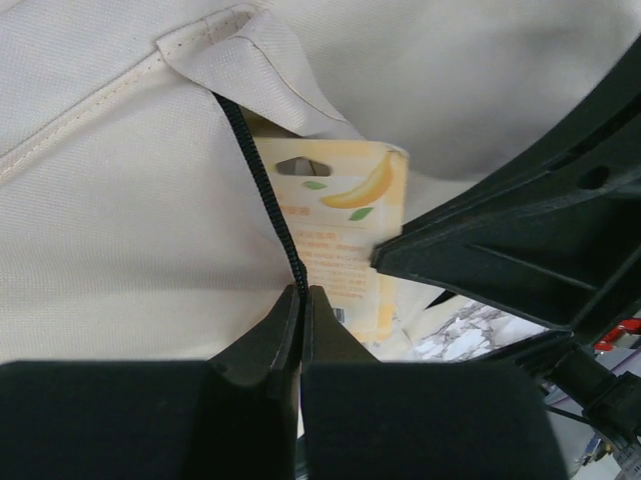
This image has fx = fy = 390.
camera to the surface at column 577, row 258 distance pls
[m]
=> 0.148 m
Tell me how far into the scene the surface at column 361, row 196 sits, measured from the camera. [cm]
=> 14.8 cm
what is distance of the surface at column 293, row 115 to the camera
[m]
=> 0.134 m
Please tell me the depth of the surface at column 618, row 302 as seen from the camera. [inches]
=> 5.4 in
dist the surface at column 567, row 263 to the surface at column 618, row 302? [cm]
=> 2.1 cm
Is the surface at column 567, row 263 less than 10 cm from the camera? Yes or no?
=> no
